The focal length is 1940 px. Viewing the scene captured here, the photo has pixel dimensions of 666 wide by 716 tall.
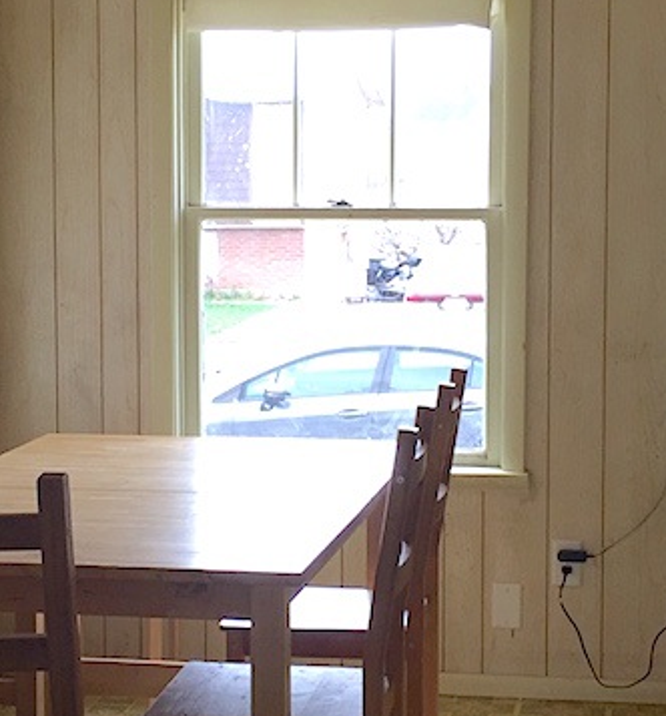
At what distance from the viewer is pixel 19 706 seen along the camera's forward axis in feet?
14.7

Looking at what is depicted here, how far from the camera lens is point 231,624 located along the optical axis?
13.6 ft

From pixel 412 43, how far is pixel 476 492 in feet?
4.18

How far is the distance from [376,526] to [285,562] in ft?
4.55

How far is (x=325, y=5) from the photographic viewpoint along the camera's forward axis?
543 cm

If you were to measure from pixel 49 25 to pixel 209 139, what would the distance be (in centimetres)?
57

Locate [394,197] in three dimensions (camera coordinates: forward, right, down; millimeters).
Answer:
(5538, 173, -456)

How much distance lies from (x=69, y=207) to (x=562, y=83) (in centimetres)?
146

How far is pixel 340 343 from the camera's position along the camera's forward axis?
5613 millimetres

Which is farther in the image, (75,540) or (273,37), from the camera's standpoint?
(273,37)

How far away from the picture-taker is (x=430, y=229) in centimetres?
554

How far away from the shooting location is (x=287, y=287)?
222 inches

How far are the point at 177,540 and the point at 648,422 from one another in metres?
2.22

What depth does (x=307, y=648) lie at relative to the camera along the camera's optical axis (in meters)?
3.90

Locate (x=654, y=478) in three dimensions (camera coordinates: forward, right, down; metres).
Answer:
(5.40, 0.89, 0.33)

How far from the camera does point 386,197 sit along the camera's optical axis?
5.54 meters

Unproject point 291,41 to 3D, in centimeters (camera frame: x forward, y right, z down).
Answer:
(553, -12, -90)

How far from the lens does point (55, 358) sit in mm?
5682

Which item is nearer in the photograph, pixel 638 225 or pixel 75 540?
pixel 75 540

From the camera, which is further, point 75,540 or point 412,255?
point 412,255

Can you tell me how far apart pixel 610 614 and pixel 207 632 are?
45.3 inches
